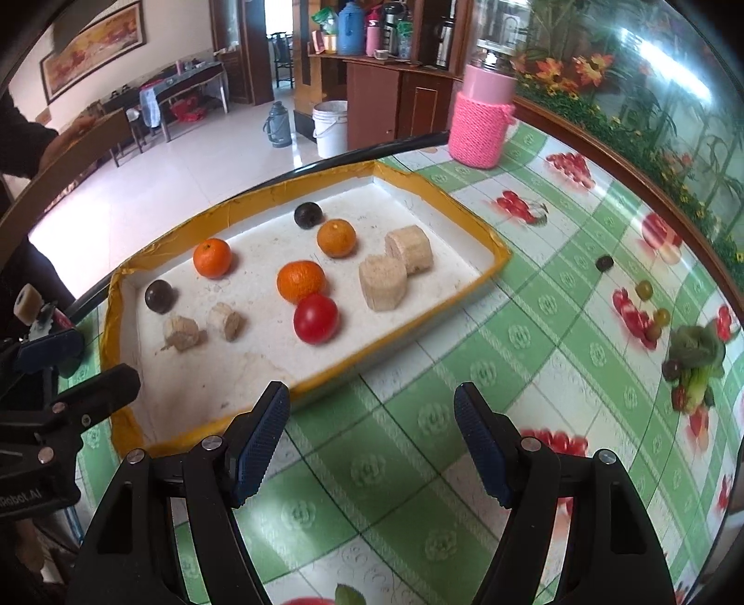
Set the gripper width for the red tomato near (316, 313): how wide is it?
2.9 centimetres
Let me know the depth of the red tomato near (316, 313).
17.5 centimetres
